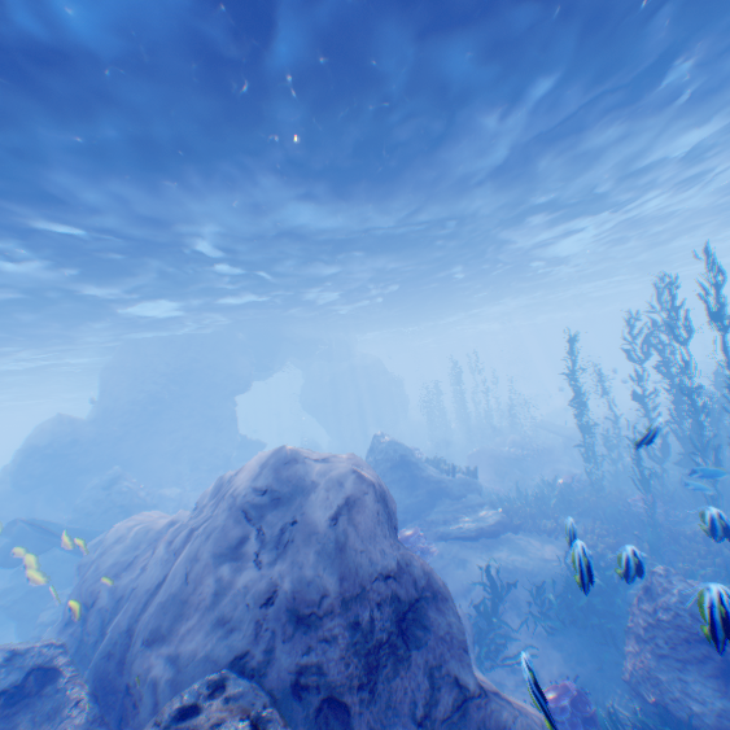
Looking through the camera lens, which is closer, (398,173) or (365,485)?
(365,485)

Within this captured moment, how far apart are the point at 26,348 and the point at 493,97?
2781 cm

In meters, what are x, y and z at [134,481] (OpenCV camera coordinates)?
(-11.63, 5.93, 21.14)

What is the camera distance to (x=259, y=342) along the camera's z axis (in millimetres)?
32381

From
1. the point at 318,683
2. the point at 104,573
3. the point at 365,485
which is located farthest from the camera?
the point at 104,573

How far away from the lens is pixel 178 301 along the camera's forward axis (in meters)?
21.1

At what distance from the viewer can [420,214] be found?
15758 mm

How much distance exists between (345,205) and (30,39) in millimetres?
8605

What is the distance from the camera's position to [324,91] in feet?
28.6

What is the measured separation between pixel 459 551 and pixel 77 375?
37.5 meters

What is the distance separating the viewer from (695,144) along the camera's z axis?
14.0m

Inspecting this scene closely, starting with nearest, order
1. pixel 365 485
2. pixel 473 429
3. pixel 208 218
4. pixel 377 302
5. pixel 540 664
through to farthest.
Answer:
pixel 365 485 < pixel 540 664 < pixel 208 218 < pixel 377 302 < pixel 473 429

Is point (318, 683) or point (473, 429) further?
point (473, 429)

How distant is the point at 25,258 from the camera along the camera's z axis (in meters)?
13.7

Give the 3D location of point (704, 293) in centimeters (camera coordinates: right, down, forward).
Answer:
(876, -182, 1051)

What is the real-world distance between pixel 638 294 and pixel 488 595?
5509cm

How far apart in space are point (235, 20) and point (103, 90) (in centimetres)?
288

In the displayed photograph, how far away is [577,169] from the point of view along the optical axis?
1428cm

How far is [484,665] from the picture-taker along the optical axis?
389 inches

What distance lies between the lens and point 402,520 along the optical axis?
15578mm

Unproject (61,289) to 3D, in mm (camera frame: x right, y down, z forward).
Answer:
(-12046, -2966, 16891)

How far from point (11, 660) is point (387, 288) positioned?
74.9ft

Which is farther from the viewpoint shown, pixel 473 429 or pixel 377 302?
pixel 473 429
